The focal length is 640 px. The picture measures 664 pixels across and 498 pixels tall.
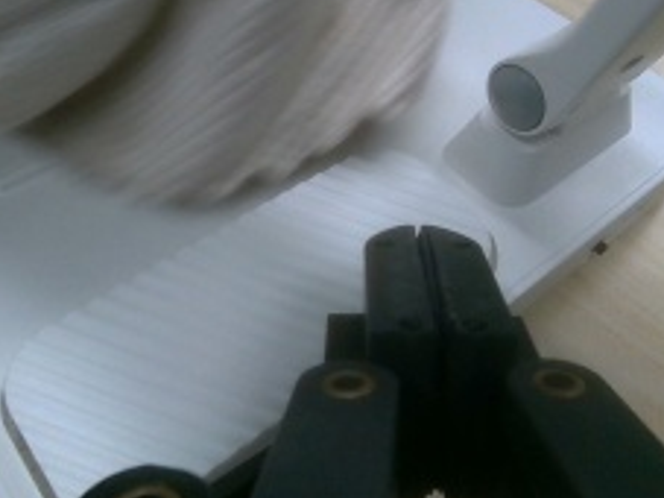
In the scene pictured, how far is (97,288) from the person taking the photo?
11.7 cm

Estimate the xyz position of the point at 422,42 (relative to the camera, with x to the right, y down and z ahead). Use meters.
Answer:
(0.018, -0.041, 0.126)

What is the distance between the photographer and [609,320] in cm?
13.8

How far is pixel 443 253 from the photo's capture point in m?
0.086

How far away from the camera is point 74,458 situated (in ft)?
0.309

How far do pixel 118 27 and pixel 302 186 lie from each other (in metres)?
0.044

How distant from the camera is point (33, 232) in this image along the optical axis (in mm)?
124

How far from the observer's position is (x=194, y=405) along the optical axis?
0.327 feet

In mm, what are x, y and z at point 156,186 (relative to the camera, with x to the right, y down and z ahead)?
(-35, -13, 128)

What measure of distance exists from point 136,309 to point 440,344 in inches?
2.33

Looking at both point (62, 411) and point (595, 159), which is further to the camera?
point (595, 159)

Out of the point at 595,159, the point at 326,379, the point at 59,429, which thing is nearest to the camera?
the point at 326,379

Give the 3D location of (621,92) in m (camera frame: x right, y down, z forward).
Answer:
(0.062, -0.033, 0.132)

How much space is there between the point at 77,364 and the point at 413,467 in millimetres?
58

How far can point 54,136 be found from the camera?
136 millimetres

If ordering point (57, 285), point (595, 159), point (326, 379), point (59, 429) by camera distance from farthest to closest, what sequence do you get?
point (595, 159), point (57, 285), point (59, 429), point (326, 379)

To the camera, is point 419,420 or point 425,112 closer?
point 419,420

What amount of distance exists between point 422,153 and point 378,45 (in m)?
0.027

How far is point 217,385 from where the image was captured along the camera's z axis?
102 millimetres

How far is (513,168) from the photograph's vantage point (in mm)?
127

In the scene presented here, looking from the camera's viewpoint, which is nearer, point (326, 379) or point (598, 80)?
point (326, 379)

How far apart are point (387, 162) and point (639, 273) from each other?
0.217 ft

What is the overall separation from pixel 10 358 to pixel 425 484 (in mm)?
73
